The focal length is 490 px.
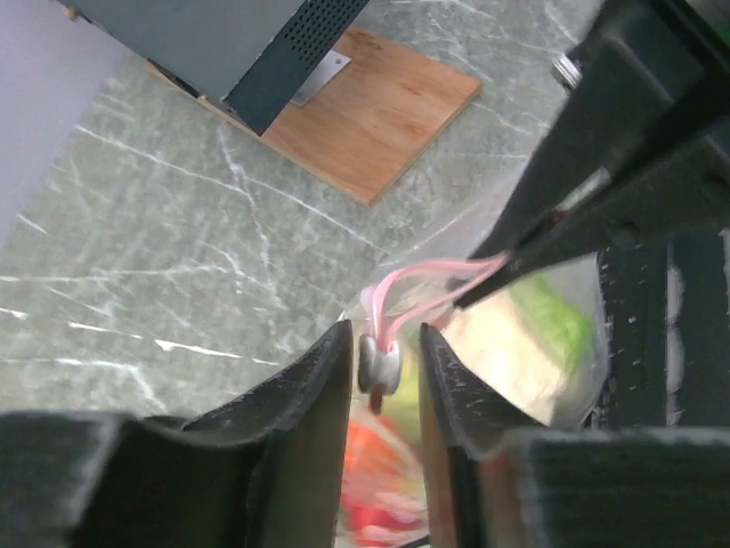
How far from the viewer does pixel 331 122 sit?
0.62m

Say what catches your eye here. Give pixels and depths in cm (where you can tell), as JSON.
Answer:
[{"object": "clear zip-top bag", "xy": [461, 228]}, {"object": "pink zipper", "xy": [438, 271], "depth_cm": 17.6}]

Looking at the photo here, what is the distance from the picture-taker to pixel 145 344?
53.8 cm

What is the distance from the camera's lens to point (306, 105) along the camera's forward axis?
0.64 metres

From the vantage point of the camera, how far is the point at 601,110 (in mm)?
115

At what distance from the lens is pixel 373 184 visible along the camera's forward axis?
22.08 inches

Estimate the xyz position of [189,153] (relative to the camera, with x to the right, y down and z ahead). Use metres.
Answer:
(-0.224, -0.155, 0.656)

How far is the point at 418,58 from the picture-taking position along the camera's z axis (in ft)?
2.10

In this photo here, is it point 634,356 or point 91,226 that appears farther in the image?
point 91,226

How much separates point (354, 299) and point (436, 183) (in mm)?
166

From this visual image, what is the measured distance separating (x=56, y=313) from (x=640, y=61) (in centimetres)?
63.4

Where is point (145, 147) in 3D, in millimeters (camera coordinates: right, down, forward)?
(-289, -167, 678)

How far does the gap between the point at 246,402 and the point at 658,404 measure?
1.397ft

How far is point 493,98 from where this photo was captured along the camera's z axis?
602mm

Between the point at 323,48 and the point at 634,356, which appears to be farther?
the point at 634,356

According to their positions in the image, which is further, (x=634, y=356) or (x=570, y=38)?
(x=570, y=38)

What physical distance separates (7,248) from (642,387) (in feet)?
2.40

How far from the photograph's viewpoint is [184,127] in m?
0.68
